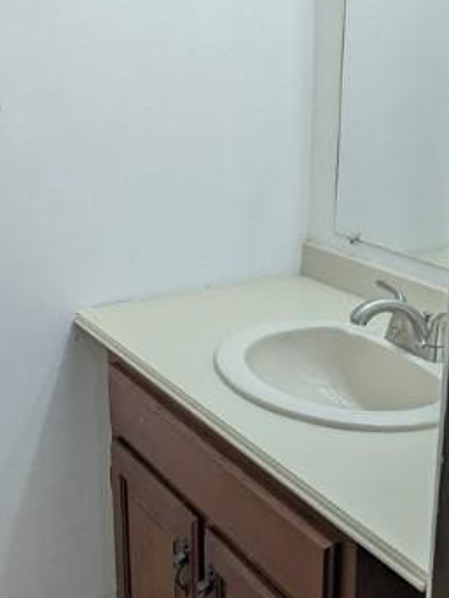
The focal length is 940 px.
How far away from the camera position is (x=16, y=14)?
1.67 m

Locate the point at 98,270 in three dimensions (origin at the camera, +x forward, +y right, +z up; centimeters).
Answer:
(187, -25, 6)

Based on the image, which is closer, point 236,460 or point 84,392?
point 236,460

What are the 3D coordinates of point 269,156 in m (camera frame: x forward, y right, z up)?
(2.00, 0.09, 0.30)

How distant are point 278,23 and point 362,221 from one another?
1.43 ft

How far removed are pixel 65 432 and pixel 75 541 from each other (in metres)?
0.26

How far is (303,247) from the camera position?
2.10m

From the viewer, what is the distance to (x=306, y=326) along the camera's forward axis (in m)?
1.73

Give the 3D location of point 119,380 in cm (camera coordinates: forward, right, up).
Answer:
(173, -19, -15)

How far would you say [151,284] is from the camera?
1.93 metres

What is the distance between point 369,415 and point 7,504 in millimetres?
892

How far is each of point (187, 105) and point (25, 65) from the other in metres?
0.34

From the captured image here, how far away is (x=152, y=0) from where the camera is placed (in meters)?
1.79

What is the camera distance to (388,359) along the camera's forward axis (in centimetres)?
163

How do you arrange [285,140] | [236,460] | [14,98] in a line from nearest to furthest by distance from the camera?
[236,460] → [14,98] → [285,140]

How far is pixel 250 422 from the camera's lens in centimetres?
135

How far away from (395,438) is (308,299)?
2.13 ft

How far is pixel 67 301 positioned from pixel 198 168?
38 cm

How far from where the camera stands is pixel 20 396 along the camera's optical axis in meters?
1.86

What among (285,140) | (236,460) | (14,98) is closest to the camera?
(236,460)

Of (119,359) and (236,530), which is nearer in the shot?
(236,530)

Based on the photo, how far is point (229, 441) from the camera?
4.46 ft

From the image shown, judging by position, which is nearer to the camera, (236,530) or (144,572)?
(236,530)
